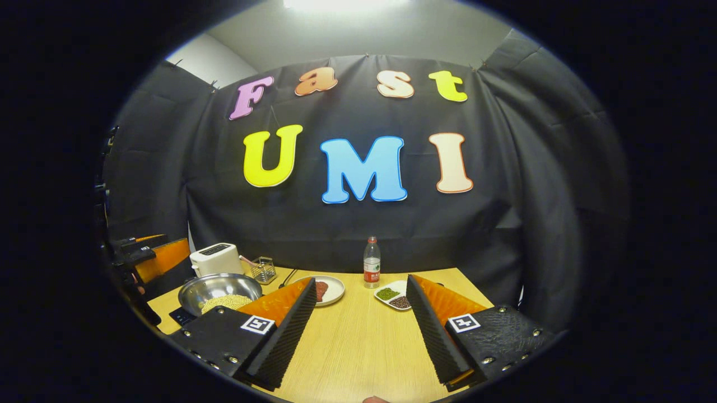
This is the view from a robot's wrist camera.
**Question:** Please tell me the depth of the toaster at (217, 258) as seen from the camera.
**Answer:** Approx. 18.3 inches.

**Question:** What's the z-distance of the spot at (226, 193) from the camera?
**Answer:** Approx. 29.2 inches.

**Question:** Estimate how far from the lens the spot at (458, 201) is.
**Answer:** Approx. 26.3 inches.

